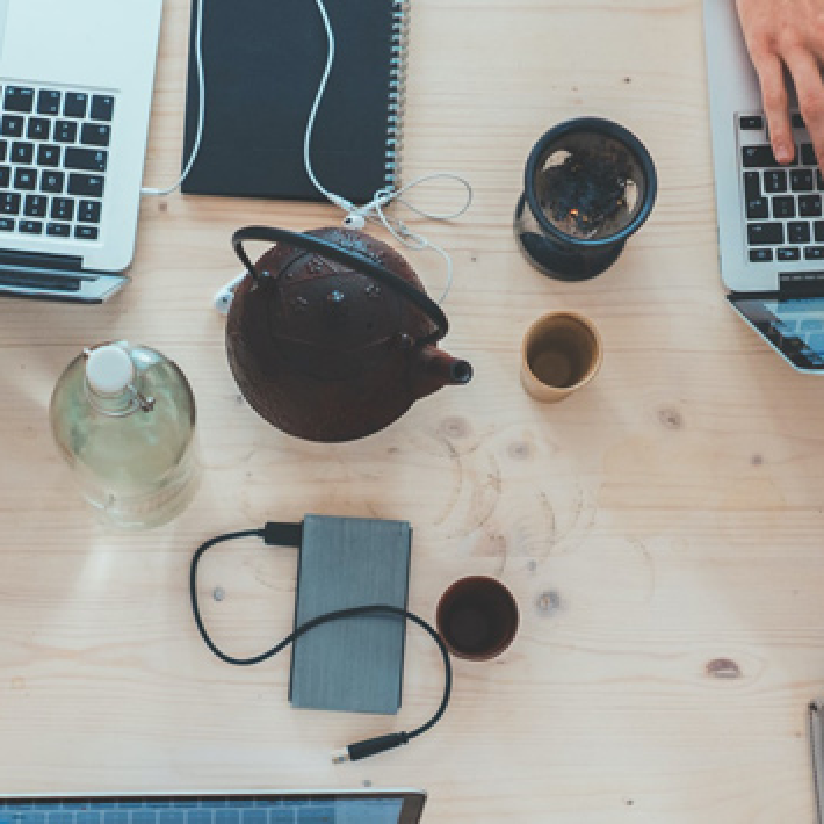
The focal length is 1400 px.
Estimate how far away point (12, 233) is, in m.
0.925
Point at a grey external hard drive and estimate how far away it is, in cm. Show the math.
Pixel: (351, 641)
Endpoints: (344, 711), (356, 518)
Span in pixels = √((356 - 344)² + (711 - 518)²) = 193 px
Real span ≈ 12.9 cm
Distance from the camera = focal length × real span / span in pixels = 1400 × 12.9 / 193 = 93.6 cm
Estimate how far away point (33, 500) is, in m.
0.950
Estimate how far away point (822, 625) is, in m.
0.952
